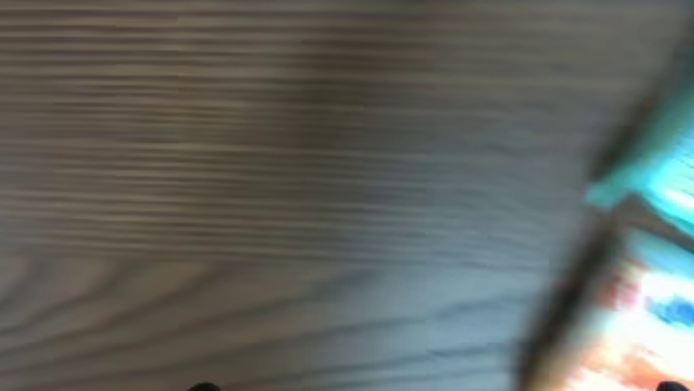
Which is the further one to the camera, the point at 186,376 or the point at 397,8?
the point at 186,376

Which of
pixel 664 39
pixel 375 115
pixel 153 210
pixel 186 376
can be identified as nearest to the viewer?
pixel 664 39

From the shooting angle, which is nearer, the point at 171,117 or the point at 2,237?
the point at 171,117

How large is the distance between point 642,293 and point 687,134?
0.144ft

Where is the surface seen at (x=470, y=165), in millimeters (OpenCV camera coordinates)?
(36, -9, 181)

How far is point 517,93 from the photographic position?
170 mm

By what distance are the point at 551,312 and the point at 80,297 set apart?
0.16 meters

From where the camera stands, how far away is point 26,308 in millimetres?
233

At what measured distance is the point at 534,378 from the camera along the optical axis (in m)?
0.20

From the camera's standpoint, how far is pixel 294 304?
21.2cm

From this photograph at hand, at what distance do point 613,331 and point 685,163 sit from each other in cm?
5.0

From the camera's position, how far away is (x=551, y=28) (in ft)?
0.53

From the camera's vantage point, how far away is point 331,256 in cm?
20.2

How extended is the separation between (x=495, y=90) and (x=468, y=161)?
0.073 feet

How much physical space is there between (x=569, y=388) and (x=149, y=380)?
14.8cm

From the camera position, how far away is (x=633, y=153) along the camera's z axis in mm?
169

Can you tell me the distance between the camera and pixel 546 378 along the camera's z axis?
188 millimetres

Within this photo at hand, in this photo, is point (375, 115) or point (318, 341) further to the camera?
point (318, 341)

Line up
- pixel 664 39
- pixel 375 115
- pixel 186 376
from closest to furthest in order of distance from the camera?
1. pixel 664 39
2. pixel 375 115
3. pixel 186 376

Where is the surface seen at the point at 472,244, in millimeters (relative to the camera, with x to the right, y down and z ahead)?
(39, 15, 190)

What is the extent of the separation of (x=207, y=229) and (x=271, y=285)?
2.7 centimetres

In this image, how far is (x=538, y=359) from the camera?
202 mm

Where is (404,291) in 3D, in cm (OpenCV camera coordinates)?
(1.9, 3.1, 20.2)
